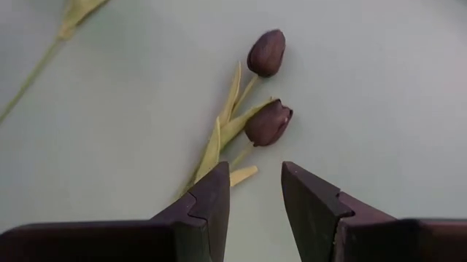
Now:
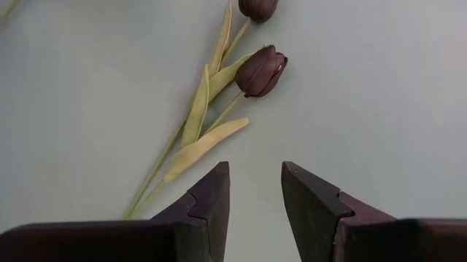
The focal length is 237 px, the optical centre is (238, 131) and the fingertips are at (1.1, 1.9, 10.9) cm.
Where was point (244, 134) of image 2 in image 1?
[252, 182]
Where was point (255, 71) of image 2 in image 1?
[262, 123]
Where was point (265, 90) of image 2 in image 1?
[272, 140]
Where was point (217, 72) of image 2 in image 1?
[227, 122]
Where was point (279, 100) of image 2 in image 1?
[286, 149]
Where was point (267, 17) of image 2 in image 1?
[273, 72]
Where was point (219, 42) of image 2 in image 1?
[229, 94]
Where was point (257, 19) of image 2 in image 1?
[264, 75]
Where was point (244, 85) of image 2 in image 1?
[253, 135]
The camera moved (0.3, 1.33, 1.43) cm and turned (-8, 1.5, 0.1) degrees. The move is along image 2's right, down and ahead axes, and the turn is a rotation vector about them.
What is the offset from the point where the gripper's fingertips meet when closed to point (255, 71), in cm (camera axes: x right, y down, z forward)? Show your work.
Same point in image 1: (262, 123)
Lens distortion: small
Corrected for the turn = (262, 123) rotated by (8, -1.5, -0.1) degrees = (256, 90)
Shift in y = 90 - 71 = 19 px
Pixels from centre = 90 - 131 = -41 px
Depth = (focal length × move down - pixels from centre × move ahead) / shift = (237 × 1.33 - (-41) × 1.43) / 19 = (315.21 - (-58.63)) / 19 = 373.84 / 19 = 19.7 cm
Right of the camera = (x - centre x) × depth / focal length = (255 - 238) × 19.7 / 237 = 1.4 cm
Down from the camera = (y - centre y) × depth / focal length = (71 - 131) × 19.7 / 237 = -5.0 cm
From the fingertips = (right, down, depth) - fingertips = (1.4, -5.0, 19.7) - (1.1, 1.9, 10.9) = (0.3, -6.9, 8.8) cm
Between the fingers? no
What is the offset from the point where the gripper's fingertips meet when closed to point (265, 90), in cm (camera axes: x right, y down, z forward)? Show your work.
Same point in image 1: (272, 140)
Lens distortion: small
Corrected for the turn = (272, 140) rotated by (8, -1.5, -0.1) degrees = (266, 107)
Shift in y = 107 - 90 = 17 px
Pixels from centre = 107 - 131 = -24 px
Depth = (focal length × move down - pixels from centre × move ahead) / shift = (237 × 1.33 - (-24) × 1.43) / 17 = (315.21 - (-34.32)) / 17 = 349.53 / 17 = 20.6 cm
Right of the camera = (x - centre x) × depth / focal length = (265 - 238) × 20.6 / 237 = 2.3 cm
Down from the camera = (y - centre y) × depth / focal length = (90 - 131) × 20.6 / 237 = -3.6 cm
From the fingertips = (right, down, depth) - fingertips = (2.3, -3.6, 20.6) - (1.1, 1.9, 10.9) = (1.2, -5.5, 9.7) cm
Between the fingers? no
